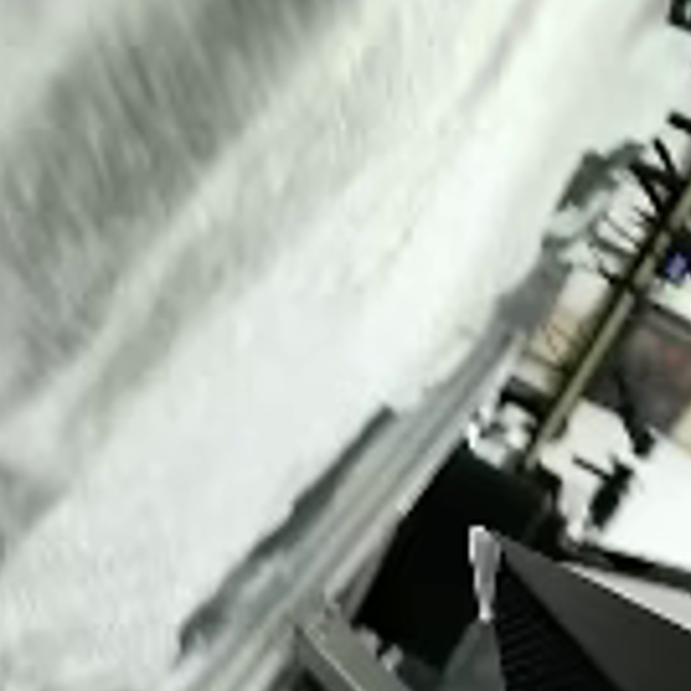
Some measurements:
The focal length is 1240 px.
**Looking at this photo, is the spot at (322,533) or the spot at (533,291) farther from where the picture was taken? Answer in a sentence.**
It's the spot at (533,291).

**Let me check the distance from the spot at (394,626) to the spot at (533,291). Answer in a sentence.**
That's roughly 26.6 cm.

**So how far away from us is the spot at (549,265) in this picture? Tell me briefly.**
Estimated at 89.3 cm.

